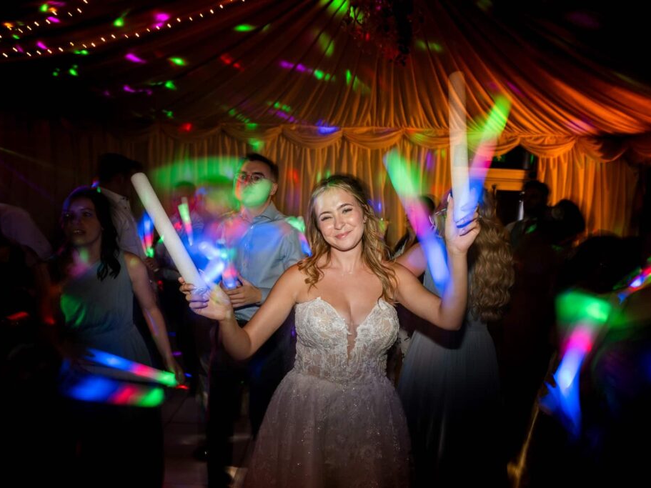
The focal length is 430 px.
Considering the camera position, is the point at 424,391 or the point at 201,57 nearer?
the point at 424,391

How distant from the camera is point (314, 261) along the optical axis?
1.91m

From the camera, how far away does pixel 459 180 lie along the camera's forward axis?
108cm

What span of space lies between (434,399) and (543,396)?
660 mm

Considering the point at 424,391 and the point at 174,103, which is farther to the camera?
the point at 174,103

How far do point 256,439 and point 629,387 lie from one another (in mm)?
1427

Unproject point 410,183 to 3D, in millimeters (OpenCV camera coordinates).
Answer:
(1372, -967, 6894)

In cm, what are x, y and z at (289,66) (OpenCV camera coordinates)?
(-41, -199, 483)

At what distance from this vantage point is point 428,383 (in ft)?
8.44

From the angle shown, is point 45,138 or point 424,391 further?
point 45,138

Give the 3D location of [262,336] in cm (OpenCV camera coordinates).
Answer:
(-25, 37, 173)

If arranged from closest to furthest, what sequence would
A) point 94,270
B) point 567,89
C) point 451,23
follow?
1. point 94,270
2. point 451,23
3. point 567,89

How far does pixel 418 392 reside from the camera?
259cm

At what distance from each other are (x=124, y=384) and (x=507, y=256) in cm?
219

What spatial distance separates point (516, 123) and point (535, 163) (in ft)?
4.23

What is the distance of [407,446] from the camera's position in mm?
1771

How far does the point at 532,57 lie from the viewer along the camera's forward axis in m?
4.19

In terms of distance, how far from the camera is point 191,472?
2.75 meters

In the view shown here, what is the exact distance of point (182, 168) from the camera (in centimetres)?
654

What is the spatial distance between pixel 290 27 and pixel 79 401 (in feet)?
11.6

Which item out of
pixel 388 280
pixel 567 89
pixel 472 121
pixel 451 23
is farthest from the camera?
pixel 472 121

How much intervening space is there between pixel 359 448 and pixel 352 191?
1027mm

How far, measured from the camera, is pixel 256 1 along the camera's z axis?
10.8ft
